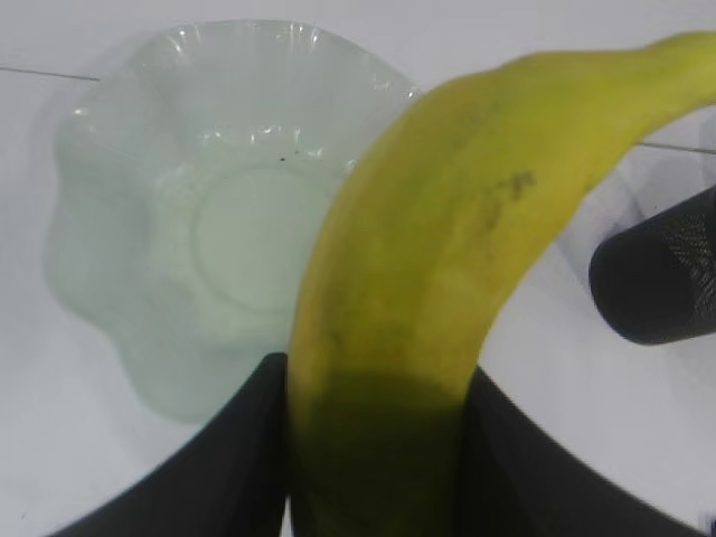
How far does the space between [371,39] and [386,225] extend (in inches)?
12.63

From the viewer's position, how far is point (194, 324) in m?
0.282

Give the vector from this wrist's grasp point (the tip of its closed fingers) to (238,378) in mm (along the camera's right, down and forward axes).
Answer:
(-63, 34, 161)

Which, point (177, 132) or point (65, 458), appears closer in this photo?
point (65, 458)

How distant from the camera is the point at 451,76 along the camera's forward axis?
378 mm

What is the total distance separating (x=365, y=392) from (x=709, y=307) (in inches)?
11.07

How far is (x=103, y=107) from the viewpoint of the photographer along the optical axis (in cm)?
26.6

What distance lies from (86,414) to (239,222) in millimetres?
119

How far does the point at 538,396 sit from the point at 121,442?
0.741 feet

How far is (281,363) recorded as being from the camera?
0.112 metres

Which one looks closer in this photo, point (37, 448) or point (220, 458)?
point (220, 458)

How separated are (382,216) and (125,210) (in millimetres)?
236

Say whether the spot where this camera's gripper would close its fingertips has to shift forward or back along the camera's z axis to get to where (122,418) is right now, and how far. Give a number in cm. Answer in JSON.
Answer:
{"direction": "forward", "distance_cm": 14.1}

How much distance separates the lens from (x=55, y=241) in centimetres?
27.7

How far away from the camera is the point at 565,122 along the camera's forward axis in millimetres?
78

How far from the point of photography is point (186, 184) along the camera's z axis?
0.301m

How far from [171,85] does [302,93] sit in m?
0.072

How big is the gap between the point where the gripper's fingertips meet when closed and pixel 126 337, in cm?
19.2

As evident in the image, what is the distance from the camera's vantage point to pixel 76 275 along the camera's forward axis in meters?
0.275

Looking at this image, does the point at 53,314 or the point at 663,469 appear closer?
the point at 53,314

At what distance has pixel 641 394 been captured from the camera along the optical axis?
344mm

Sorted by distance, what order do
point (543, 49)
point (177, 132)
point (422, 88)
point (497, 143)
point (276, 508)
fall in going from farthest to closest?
1. point (543, 49)
2. point (422, 88)
3. point (177, 132)
4. point (276, 508)
5. point (497, 143)

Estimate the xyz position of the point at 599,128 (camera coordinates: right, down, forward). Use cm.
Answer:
(3.4, -1.7, 7.9)

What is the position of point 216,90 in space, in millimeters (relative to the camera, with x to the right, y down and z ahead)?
(-76, -86, 298)

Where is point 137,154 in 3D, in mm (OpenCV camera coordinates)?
(-114, -49, 285)

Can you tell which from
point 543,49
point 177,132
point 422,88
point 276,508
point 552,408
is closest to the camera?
point 276,508

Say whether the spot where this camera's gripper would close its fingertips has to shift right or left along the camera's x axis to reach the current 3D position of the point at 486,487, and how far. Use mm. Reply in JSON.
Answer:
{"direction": "right", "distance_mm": 18}
